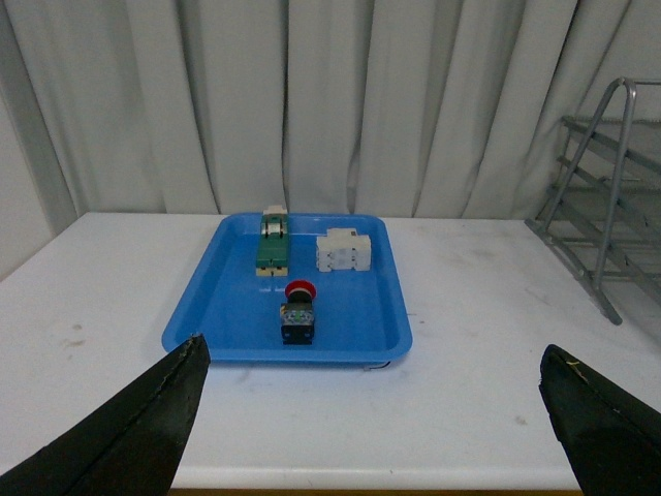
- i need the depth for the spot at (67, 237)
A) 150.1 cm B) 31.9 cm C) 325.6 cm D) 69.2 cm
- D) 69.2 cm
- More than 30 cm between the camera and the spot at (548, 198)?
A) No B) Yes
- B) Yes
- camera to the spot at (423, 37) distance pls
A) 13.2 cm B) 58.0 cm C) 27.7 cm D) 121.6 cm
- B) 58.0 cm
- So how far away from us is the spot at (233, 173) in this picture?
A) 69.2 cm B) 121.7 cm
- A) 69.2 cm
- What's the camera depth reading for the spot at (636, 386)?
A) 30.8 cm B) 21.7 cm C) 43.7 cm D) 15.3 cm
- C) 43.7 cm
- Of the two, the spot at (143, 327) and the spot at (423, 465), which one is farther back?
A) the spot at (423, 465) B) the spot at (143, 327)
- B) the spot at (143, 327)
